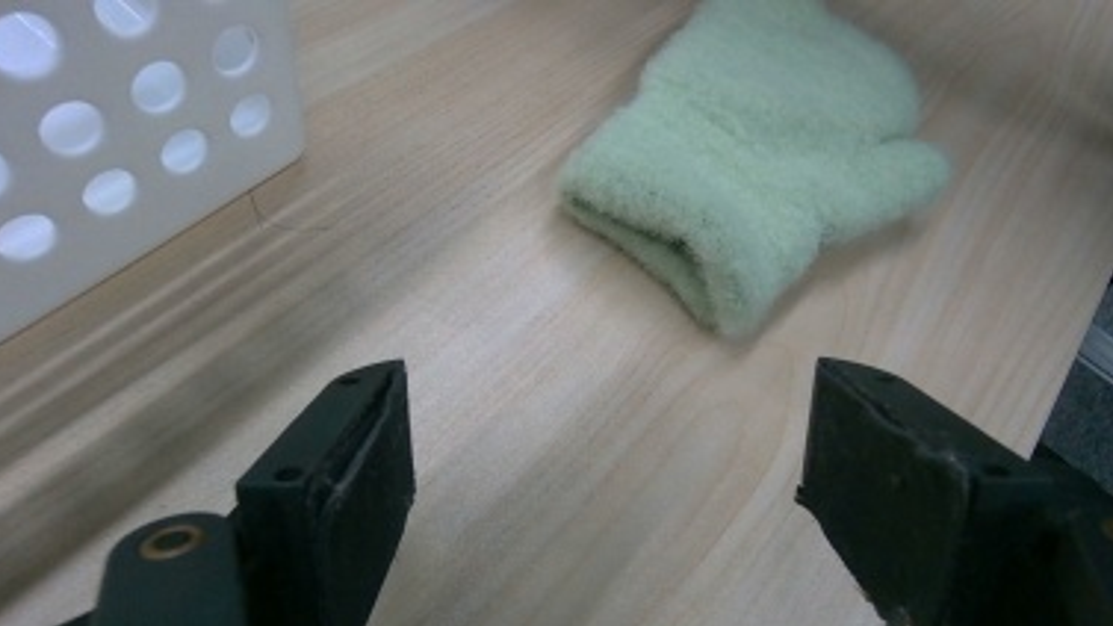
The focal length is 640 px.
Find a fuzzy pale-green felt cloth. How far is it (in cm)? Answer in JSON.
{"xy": [757, 160], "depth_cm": 16.0}
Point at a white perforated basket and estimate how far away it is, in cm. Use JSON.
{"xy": [119, 101], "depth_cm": 10.3}
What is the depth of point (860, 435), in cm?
8.2
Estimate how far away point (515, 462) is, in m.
0.130
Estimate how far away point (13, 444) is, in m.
0.112
